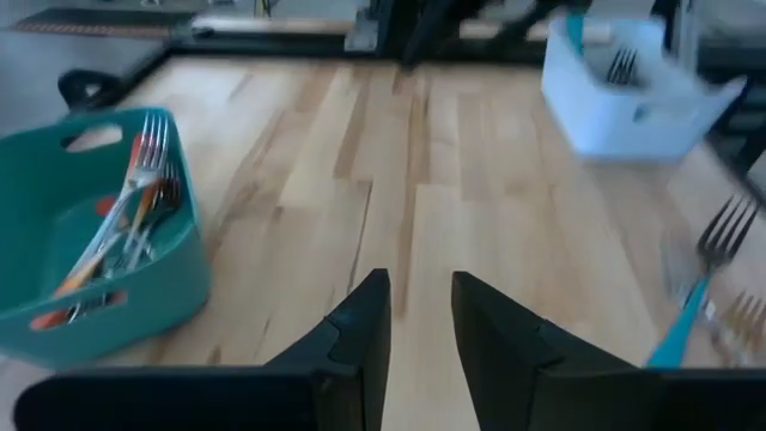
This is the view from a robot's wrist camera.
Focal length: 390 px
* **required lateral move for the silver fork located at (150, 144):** left
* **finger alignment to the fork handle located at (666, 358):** 17.6 centimeters to the right, 12.0 centimeters down
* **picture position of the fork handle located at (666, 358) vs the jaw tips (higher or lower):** lower
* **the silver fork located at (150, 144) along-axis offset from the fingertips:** 24.7 centimeters
